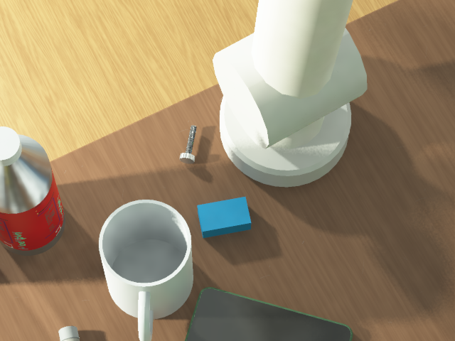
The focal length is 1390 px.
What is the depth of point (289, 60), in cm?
112.0
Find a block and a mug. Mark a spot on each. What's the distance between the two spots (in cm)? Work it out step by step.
Block: pixel (224, 217), depth ≈ 128.9 cm
Mug: pixel (147, 257), depth ≈ 128.7 cm
Offset in the image plane ≈ 8.0 cm
Depth offset = 128.9 − 128.7 = 0.2 cm
Total distance = √(offset in the image plane² + depth offset²) = √(8.0² + 0.2²) = 8.0 cm
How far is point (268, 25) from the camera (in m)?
1.092
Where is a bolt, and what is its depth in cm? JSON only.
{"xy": [188, 154], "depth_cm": 131.7}
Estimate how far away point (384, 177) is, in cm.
132.4
